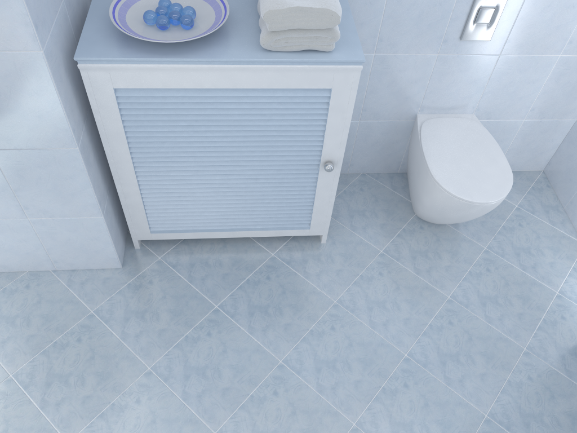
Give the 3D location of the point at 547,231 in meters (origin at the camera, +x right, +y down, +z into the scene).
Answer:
(1.19, 0.07, 2.29)

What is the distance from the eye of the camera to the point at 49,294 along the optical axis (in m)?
1.94

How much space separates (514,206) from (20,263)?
2173mm

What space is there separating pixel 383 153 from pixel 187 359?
1270mm

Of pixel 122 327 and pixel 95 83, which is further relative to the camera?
pixel 122 327

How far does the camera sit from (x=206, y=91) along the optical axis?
151 centimetres

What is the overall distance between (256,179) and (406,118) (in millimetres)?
787

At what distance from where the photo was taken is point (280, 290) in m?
2.01

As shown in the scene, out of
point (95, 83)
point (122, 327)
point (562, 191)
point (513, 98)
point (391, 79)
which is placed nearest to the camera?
point (95, 83)

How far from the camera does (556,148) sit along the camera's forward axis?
2.42 metres

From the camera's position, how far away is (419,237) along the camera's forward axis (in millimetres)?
2226

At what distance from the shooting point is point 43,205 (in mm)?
1697

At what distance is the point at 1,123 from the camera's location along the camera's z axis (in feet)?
4.64

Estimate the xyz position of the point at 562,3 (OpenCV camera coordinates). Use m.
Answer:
(0.99, -0.77, 1.82)

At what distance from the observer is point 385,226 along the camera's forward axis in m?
2.25

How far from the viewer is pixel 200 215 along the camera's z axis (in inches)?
77.4

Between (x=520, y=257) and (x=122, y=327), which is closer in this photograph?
(x=122, y=327)

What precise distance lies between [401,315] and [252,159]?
0.86 meters

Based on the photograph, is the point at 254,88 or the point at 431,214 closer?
the point at 254,88

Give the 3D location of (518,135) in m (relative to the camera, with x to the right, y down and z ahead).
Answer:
(1.07, -0.38, 2.33)

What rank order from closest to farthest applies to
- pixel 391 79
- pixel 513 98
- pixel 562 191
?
pixel 391 79 → pixel 513 98 → pixel 562 191

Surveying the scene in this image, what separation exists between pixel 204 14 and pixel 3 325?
52.6 inches

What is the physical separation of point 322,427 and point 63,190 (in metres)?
1.17
